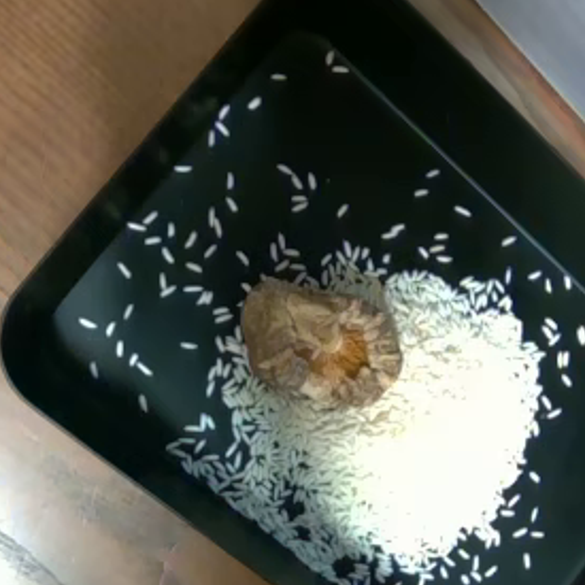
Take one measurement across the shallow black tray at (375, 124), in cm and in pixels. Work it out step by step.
Physical size ~ 19.4 cm
Opposite edges: (251, 565), (576, 177)
Size in the image = sqrt((576 - 251)**2 + (565 - 177)**2) = 506 px
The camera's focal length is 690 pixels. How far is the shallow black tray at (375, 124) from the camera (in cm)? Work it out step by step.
Depth = focal length * physical size / size in the image = 690 * 19.4 / 506 = 26.5 cm
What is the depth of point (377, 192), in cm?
27.8
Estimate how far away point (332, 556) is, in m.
0.281
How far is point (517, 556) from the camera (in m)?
0.300
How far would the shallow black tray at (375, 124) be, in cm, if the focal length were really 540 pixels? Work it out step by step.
Depth = focal length * physical size / size in the image = 540 * 19.4 / 506 = 20.7 cm
